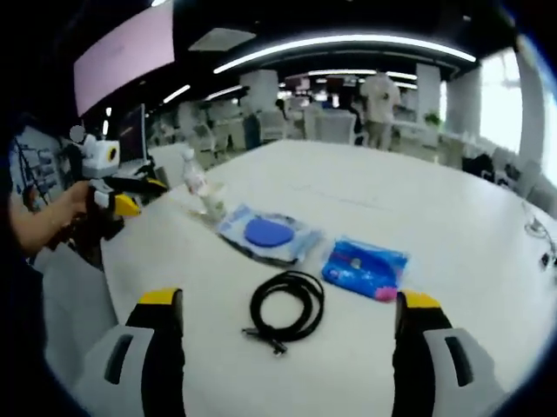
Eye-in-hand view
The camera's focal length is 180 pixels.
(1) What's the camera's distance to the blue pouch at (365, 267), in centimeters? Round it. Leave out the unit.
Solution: 27
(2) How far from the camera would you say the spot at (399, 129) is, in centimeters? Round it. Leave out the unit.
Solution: 220
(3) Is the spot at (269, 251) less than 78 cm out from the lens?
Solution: yes
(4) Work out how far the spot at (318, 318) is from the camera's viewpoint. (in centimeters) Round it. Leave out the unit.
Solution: 21
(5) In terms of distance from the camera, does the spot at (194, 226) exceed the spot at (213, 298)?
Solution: yes
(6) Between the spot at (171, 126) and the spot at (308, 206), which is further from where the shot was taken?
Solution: spot at (171, 126)
